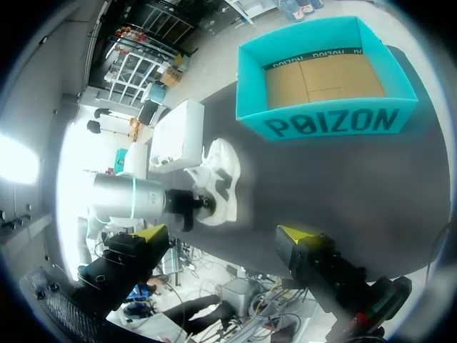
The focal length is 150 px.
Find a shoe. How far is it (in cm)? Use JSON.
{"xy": [216, 176], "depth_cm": 45.0}
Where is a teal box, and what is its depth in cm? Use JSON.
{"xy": [298, 121], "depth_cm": 27.0}
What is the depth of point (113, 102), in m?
3.564
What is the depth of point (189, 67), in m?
2.642
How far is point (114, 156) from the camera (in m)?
3.593
